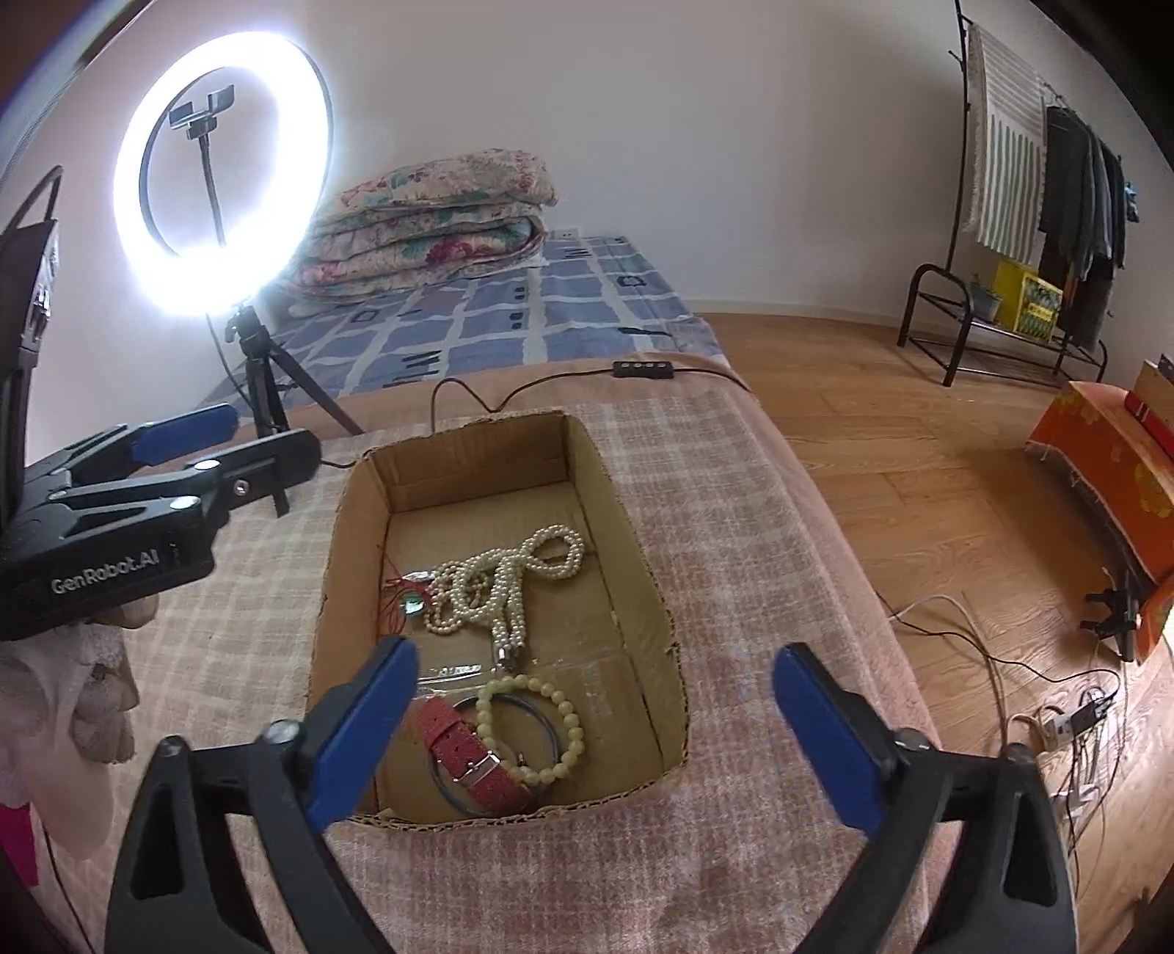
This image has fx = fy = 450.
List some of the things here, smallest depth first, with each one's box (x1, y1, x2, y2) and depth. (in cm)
red leather watch: [415, 696, 532, 815], 16.1 cm
pearl necklace: [475, 674, 586, 788], 18.7 cm
cardboard box: [310, 412, 688, 825], 26.0 cm
pearl necklace: [425, 525, 585, 670], 28.5 cm
black tripod: [140, 85, 363, 517], 34.9 cm
folded floral quilt: [275, 150, 557, 303], 85.2 cm

